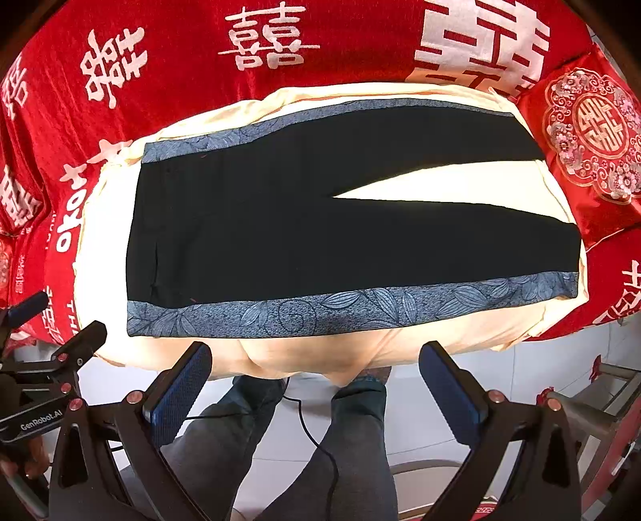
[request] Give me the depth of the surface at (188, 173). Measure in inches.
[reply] That's 14.7 in.
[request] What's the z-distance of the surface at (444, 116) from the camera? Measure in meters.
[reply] I'd say 0.334 m.
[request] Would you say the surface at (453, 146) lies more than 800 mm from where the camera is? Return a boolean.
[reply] False
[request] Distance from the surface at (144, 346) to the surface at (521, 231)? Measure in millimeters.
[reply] Around 672 mm.
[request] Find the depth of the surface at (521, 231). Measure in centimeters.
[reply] The depth is 27.7 cm.
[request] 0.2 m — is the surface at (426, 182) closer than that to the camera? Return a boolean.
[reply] False
